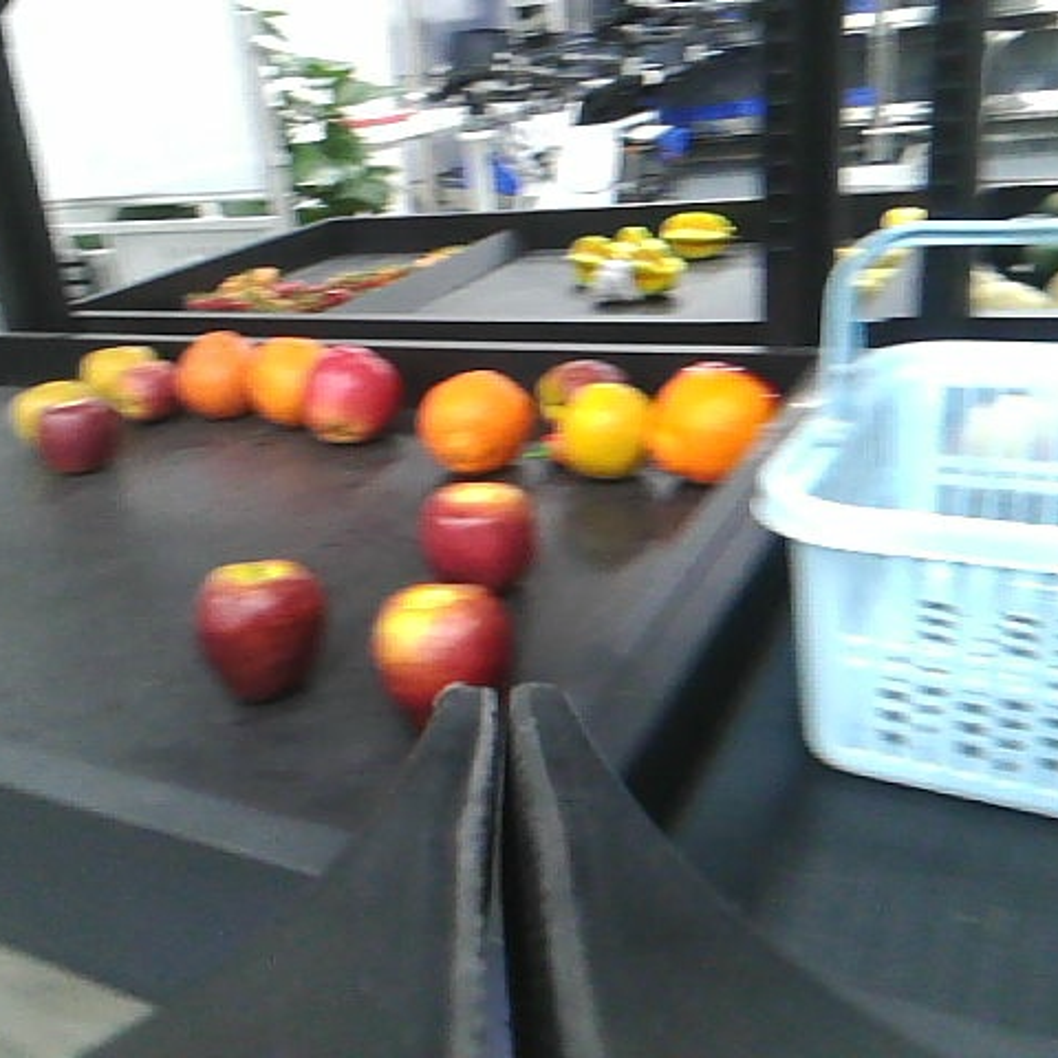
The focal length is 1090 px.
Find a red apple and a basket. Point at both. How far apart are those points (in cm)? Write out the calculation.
Red apple: at (256, 607), depth: about 63.1 cm
Basket: at (977, 468), depth: about 68.5 cm
Offset across the image: about 44.6 cm
Depth offset = 68.5 - 63.1 = 5.4 cm
Straight-line distance = sqrt(offset across the image^2 + depth offset^2) = sqrt(44.6^2 + 5.4^2) = 44.9 cm
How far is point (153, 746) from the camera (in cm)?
63.6
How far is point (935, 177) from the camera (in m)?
0.91
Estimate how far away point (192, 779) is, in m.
0.60
